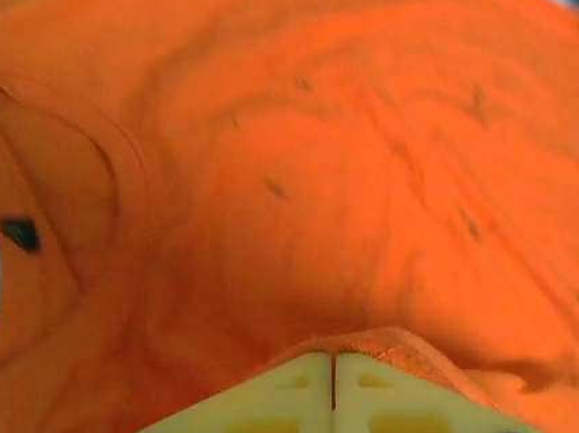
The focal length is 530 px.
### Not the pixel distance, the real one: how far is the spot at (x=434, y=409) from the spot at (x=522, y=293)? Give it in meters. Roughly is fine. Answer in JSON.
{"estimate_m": 0.33}

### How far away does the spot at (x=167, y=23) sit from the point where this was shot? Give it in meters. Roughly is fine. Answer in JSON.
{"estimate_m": 0.33}

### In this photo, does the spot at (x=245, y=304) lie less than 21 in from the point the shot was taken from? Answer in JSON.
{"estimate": true}

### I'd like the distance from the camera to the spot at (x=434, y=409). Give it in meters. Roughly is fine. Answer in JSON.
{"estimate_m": 0.07}

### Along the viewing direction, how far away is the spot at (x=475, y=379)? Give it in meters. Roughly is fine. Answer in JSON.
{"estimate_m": 0.33}

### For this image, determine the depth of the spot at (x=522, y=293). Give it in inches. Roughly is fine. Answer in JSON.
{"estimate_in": 14}

